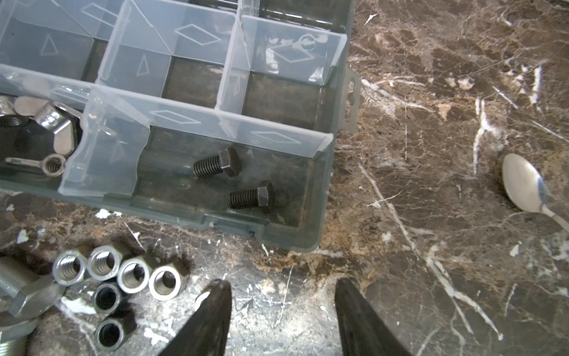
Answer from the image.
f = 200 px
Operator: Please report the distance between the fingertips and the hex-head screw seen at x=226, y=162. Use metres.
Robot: I estimate 0.092 m.
